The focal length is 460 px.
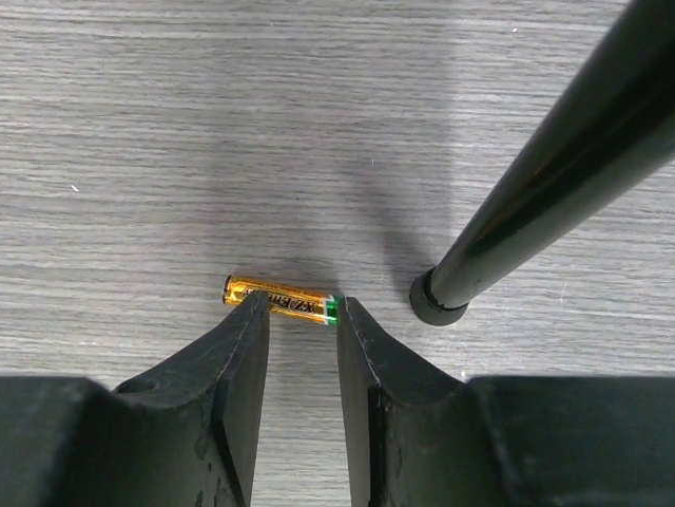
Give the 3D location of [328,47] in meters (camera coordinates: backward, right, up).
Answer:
(-0.157, -0.003, 0.071)

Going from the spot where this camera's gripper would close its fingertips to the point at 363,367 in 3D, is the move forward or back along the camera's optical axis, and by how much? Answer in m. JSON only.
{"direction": "back", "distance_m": 0.061}

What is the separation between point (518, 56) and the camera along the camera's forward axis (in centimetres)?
16.1

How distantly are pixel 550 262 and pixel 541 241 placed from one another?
9.9 centimetres

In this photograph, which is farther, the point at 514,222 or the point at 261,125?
the point at 261,125

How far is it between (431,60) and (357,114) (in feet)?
0.104

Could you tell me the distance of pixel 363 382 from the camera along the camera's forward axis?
81 mm

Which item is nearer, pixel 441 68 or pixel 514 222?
pixel 514 222

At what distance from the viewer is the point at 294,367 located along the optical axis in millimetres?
164

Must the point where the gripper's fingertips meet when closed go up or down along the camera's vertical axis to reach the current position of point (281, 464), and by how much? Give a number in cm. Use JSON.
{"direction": "down", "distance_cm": 6.0}

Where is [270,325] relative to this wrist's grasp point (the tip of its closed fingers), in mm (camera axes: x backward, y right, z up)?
(-14, -12, -9)

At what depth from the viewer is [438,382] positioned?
80 millimetres

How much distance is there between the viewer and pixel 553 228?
0.072 metres

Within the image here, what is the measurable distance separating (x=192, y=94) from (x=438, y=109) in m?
0.086

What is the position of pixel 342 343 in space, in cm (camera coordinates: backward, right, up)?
(-12.9, 0.1, -2.5)

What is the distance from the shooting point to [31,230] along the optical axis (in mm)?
155

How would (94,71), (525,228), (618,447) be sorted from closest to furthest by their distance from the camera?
(618,447)
(525,228)
(94,71)

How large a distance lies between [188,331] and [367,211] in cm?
7.7

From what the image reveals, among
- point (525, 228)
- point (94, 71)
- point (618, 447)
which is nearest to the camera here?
point (618, 447)

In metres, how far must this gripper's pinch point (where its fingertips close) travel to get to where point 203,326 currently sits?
0.040

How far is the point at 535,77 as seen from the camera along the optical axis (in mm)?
162

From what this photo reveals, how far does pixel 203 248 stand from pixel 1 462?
0.439 feet

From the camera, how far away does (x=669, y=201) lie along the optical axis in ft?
0.550

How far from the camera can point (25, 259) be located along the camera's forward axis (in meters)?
0.156

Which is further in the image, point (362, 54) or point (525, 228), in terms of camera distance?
point (362, 54)

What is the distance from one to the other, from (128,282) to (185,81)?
7.3 cm

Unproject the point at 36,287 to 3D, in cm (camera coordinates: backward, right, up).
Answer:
(-15.7, -10.9, -1.2)
